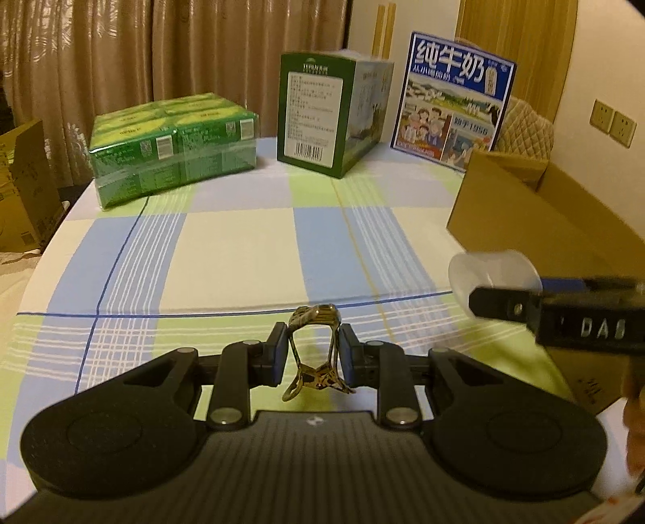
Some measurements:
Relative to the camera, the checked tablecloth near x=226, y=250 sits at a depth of 33.4 centimeters.
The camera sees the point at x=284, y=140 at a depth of 49.1 centimeters.
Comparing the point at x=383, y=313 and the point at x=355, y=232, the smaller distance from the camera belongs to the point at x=383, y=313.
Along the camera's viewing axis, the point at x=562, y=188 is 36.9 centimeters out.
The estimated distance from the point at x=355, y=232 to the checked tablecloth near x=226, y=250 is 16.2 centimeters.
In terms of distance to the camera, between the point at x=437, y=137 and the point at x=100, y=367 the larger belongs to the point at x=437, y=137.
